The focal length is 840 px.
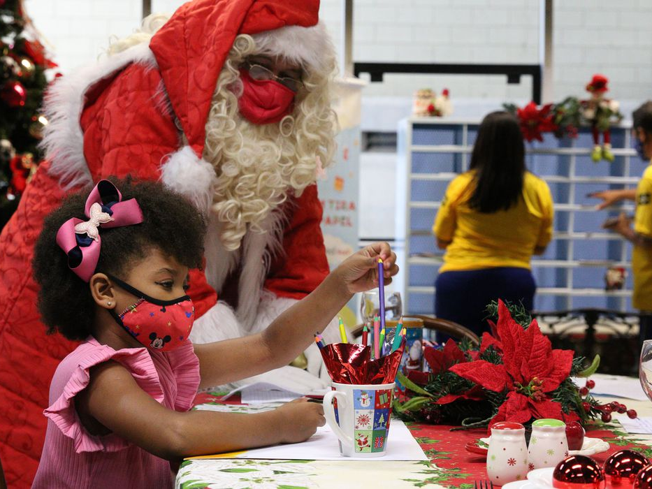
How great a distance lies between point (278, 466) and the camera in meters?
1.05

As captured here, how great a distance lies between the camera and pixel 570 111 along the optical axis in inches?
217

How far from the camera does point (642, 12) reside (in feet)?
21.9

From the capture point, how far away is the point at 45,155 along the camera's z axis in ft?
6.87

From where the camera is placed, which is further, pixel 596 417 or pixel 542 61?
pixel 542 61

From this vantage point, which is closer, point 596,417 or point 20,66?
point 596,417

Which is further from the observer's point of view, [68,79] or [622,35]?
[622,35]

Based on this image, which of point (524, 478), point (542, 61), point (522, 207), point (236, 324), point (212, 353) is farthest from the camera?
point (542, 61)

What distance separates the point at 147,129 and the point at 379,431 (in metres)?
1.05

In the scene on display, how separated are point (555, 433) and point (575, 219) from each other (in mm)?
4961

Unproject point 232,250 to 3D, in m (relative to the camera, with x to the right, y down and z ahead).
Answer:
(-0.22, 0.01, 1.98)

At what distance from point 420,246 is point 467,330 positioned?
11.1ft

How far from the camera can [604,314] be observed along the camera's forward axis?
11.1 ft

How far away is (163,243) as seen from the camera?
130 centimetres

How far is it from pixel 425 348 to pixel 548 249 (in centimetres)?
464

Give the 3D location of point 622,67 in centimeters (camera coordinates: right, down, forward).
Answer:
(234, -140, 671)

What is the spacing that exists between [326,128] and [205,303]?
57cm

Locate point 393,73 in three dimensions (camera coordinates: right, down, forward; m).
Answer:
(0.51, -1.29, 6.40)

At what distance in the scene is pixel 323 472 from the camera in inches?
40.1

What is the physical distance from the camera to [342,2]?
19.6 feet

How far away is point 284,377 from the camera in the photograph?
68.5 inches

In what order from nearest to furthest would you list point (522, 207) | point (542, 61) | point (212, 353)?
point (212, 353) → point (522, 207) → point (542, 61)

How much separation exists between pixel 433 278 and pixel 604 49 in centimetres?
247
